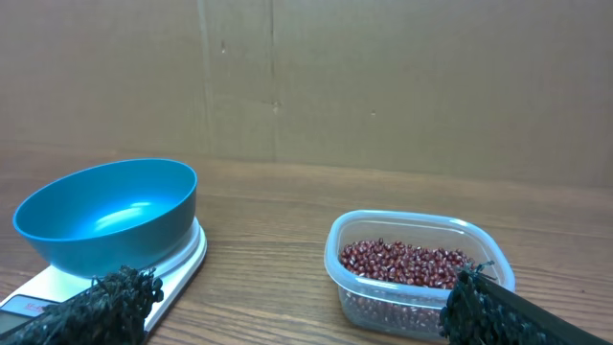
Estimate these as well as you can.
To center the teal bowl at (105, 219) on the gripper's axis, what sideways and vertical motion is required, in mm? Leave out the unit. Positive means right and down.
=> -245, 141
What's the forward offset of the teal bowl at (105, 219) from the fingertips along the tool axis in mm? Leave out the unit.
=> 247
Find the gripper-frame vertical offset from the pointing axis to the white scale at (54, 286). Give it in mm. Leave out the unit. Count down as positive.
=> 164
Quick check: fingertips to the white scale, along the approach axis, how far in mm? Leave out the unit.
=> 162
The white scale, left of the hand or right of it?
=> left
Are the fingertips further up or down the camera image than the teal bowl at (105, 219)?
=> down
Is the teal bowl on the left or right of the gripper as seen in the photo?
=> left
